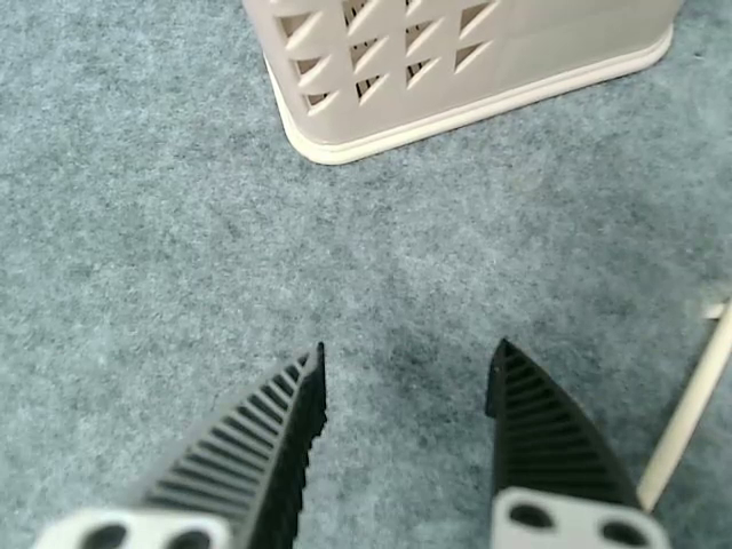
(1) Camera-to-point at (523,71) range? Answer in centimetres.
Solution: Around 16.5 cm
(2) Roughly how far is the point at (301,100) from the point at (207,53) in the actual scene? Answer in centimetres.
Solution: Around 6.0 cm
(3) For the point at (436,360) and the point at (207,53), which is farther from the camera?
Solution: The point at (207,53)
(4) If I drew a straight line from the point at (63,304) to the point at (487,196), how long would it be? Answer in centimetres.
Solution: Around 13.9 cm
